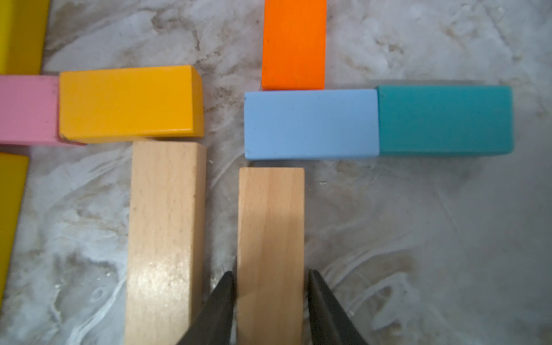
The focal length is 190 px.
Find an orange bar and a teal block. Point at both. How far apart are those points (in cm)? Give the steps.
Orange bar: at (294, 42), depth: about 8.8 cm
Teal block: at (434, 119), depth: about 8.6 cm
Offset across the image: about 7.0 cm
Depth offset = 8.8 - 8.6 = 0.2 cm
Distance = sqrt(offset across the image^2 + depth offset^2) = sqrt(7.0^2 + 0.2^2) = 7.0 cm
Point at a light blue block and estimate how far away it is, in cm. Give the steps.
Location: (317, 124)
Edge pixels: (244, 126), (378, 123)
Apparent size = sqrt((378 - 244)^2 + (126 - 123)^2) = 134 px
Real size: about 5.9 cm
Distance from the camera = focal length * real size / apparent size = 190 * 5.9 / 134 = 8.4 cm
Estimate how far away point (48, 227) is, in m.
0.100
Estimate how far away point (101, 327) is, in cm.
9.8
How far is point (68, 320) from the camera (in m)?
0.098
